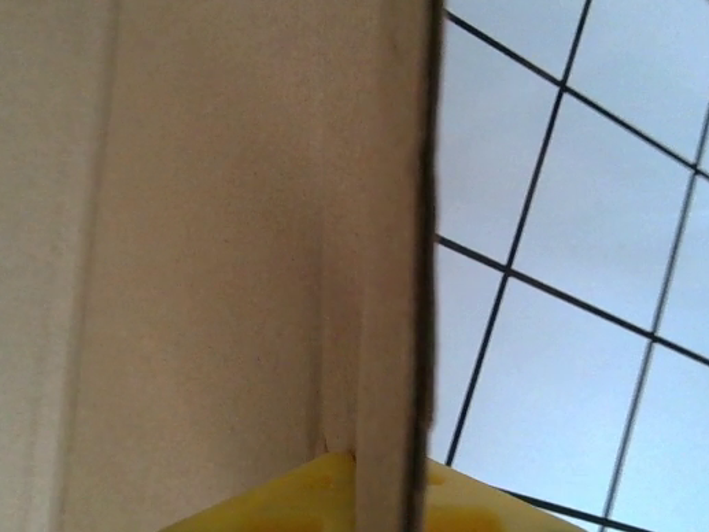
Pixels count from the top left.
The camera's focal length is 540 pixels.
**I'd like the distance from the camera to the cardboard panel near column 194, row 222.**
0.210 m.

**Depth of the grid-lined table near column 576, row 399 from the viewer?**
0.268 m.

**From this vantage point, how far off is the point at column 487, row 279?**
0.253 m.

**How far away does the point at column 543, row 15 sit from the point where this was shot?**
0.272 m.

